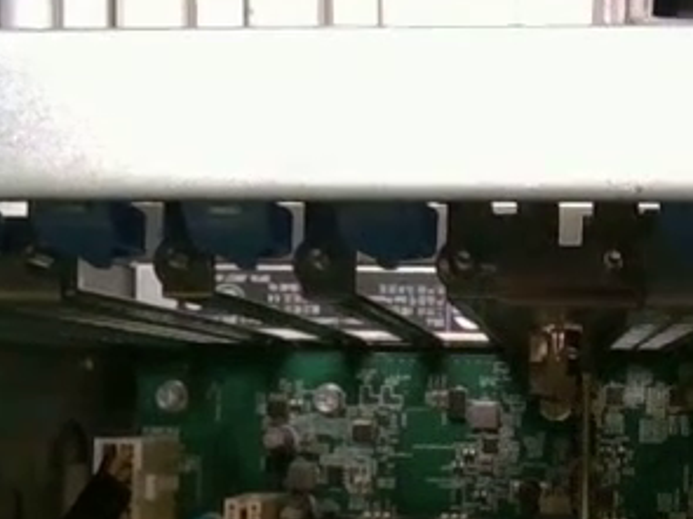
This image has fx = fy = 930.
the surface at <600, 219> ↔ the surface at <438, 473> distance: 124 mm
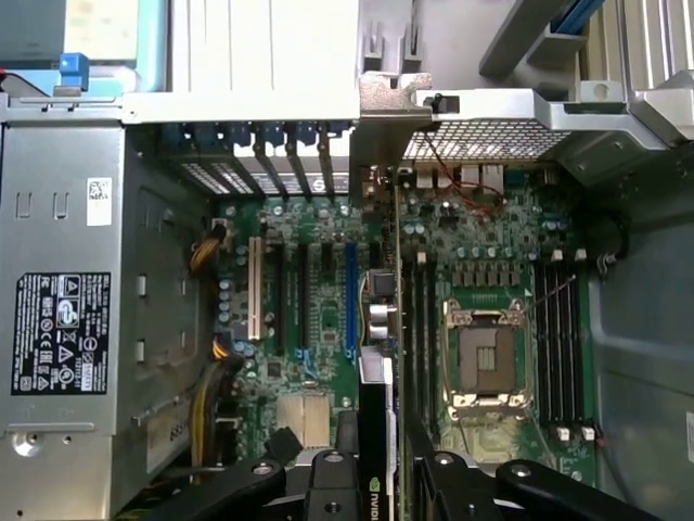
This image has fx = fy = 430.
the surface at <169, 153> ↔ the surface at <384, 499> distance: 237 mm
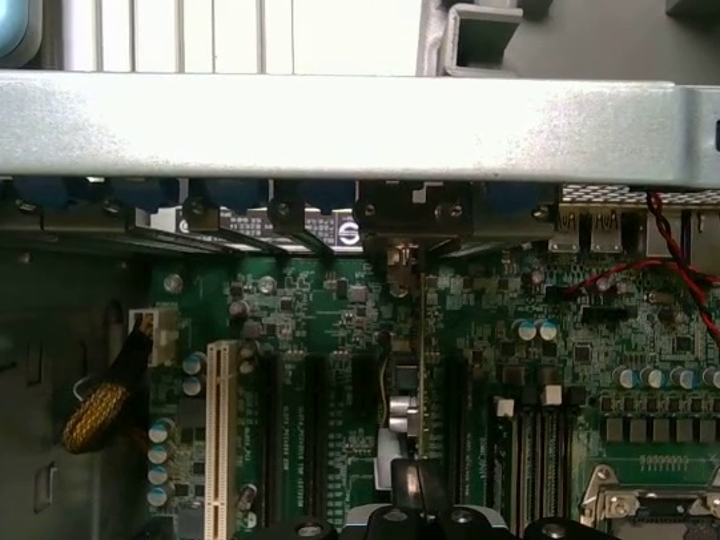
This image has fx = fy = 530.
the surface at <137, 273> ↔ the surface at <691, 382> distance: 251 mm
